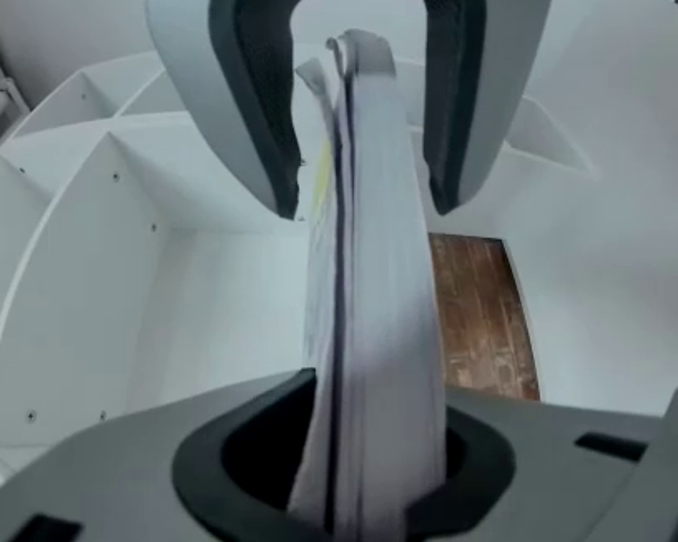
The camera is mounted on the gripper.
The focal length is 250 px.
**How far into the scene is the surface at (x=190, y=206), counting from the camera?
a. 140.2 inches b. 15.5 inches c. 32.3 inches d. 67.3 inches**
b.

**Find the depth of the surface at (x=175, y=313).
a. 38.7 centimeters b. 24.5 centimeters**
a.

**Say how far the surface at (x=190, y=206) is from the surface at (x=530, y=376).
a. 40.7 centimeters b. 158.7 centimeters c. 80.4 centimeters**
c.

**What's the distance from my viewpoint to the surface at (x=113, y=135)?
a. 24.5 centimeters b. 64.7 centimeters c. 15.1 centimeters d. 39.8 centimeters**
a.

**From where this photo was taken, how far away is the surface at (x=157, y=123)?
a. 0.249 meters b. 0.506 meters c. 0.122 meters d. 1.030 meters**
a.

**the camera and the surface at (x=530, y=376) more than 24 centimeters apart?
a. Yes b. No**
a.

